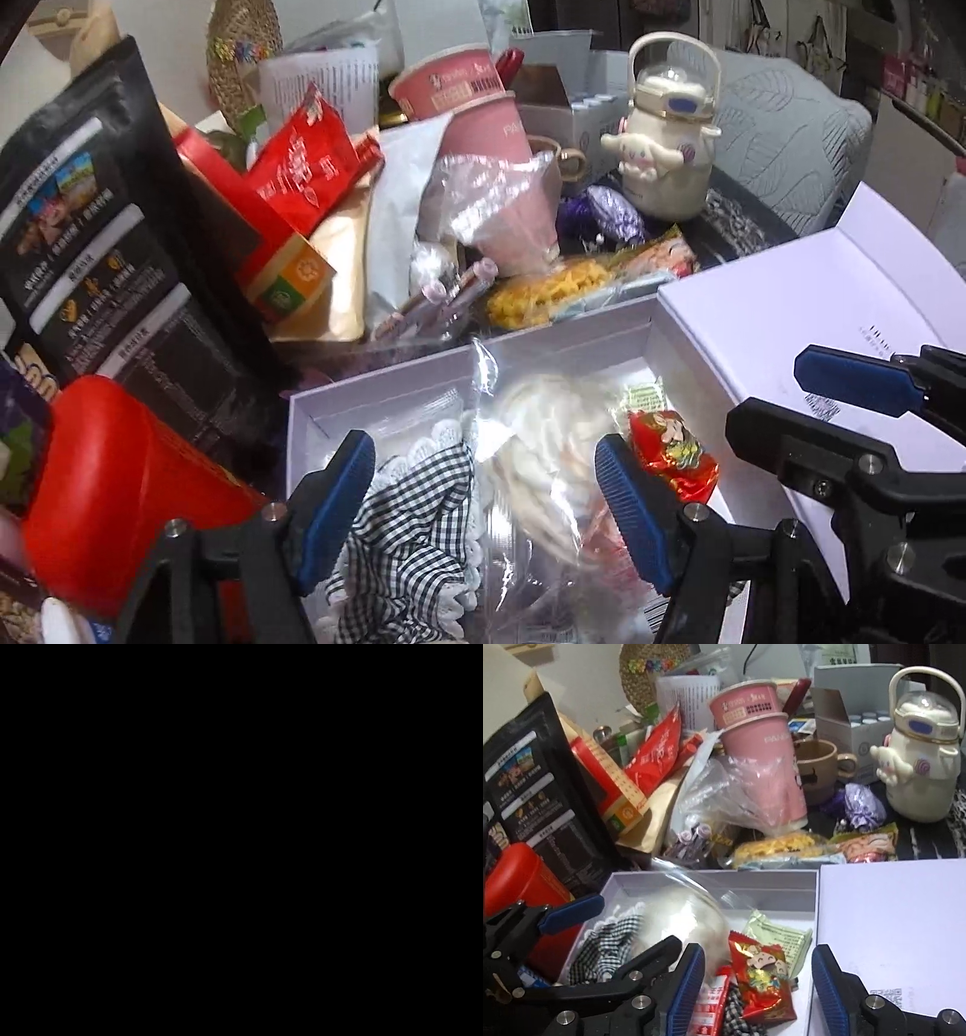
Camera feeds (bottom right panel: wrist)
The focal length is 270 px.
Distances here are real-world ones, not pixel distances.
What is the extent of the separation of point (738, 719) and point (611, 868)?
9.04 inches

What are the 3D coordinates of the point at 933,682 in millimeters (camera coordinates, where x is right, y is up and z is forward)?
(2436, 2130, 2142)

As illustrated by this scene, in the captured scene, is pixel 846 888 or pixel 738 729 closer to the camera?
pixel 846 888

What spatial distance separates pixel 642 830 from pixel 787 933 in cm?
19.6

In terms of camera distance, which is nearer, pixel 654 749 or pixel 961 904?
pixel 961 904

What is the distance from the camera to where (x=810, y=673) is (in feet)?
1.164

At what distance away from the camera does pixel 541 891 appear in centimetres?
21.4

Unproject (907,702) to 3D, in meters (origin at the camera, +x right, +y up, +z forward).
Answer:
(0.193, 0.165, 0.220)

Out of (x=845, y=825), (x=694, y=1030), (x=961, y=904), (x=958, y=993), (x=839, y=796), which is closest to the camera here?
(x=958, y=993)

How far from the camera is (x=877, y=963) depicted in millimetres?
124

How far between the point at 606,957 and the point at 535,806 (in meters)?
0.187

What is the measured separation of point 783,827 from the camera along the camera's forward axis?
28.2 centimetres

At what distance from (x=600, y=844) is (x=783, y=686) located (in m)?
0.459

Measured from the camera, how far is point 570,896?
0.867ft

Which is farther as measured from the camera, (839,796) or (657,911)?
(839,796)

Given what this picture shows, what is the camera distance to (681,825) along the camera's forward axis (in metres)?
0.287

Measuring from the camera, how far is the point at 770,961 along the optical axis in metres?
0.166

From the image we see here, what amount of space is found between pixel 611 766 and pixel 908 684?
0.500 meters

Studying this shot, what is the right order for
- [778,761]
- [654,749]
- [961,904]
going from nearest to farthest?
[961,904] → [778,761] → [654,749]

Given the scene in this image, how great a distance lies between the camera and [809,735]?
1.347 ft

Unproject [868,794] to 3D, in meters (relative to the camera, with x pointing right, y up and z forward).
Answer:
(0.172, 0.061, 0.291)

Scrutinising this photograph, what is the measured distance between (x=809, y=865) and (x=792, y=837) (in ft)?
0.148

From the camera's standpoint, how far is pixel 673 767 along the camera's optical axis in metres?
0.328
